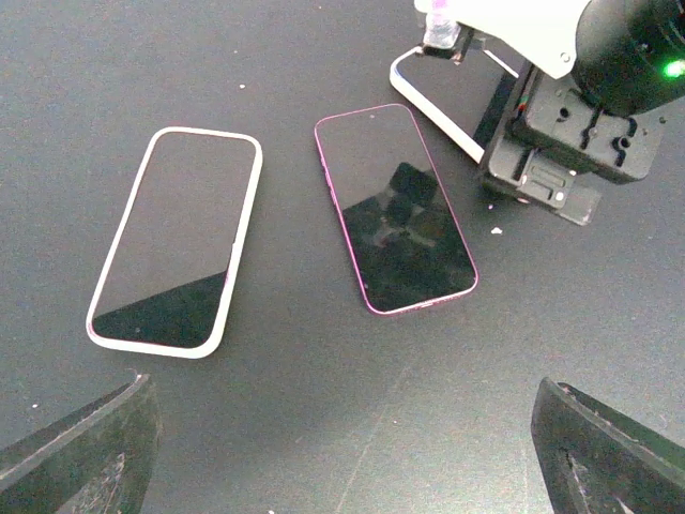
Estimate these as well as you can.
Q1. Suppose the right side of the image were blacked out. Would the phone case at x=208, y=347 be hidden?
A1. no

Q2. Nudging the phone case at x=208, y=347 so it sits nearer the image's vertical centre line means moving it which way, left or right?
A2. right

